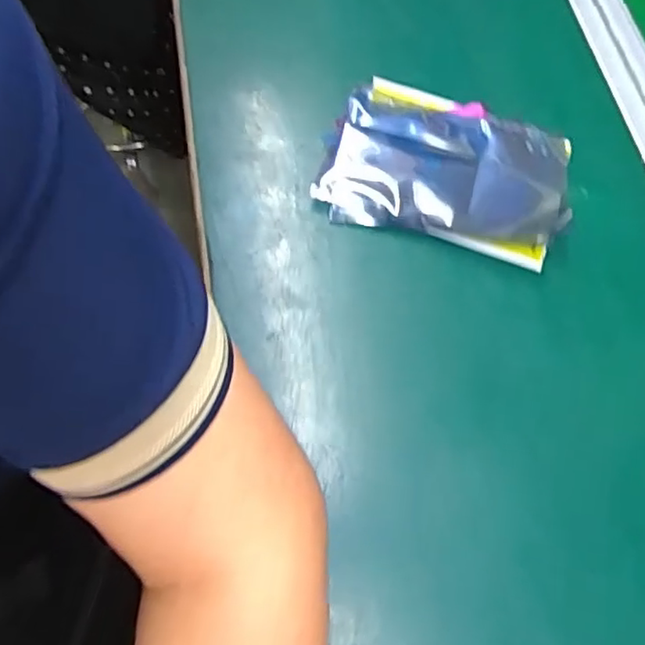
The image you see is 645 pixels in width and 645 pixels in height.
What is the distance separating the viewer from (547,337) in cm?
35.3

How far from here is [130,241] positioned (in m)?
0.20

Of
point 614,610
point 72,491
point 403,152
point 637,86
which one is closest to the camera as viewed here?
point 72,491

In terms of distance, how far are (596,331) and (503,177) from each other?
0.365 feet

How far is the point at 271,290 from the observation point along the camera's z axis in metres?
0.35

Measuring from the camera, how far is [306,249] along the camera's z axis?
1.191ft

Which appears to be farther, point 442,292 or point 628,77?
point 628,77

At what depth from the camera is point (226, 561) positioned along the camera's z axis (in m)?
0.23

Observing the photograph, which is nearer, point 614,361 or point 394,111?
point 614,361

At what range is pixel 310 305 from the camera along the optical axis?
34.7cm

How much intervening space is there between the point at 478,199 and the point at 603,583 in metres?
0.23

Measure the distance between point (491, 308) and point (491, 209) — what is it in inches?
2.66

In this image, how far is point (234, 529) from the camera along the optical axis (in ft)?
0.73

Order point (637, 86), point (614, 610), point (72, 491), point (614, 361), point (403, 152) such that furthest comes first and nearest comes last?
point (637, 86)
point (403, 152)
point (614, 361)
point (614, 610)
point (72, 491)

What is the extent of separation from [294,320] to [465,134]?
16.9cm

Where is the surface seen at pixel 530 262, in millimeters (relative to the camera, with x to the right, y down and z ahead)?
(125, -36, 366)

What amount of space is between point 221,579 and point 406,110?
0.31 metres

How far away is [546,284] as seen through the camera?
36.3 centimetres

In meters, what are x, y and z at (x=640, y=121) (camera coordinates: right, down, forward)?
(0.221, -0.140, 0.421)

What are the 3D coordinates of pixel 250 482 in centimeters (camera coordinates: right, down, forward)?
(-2.7, 5.9, 22.5)

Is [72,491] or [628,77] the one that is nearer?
[72,491]

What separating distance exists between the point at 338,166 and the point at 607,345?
0.19 m

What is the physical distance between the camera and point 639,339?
35.6cm
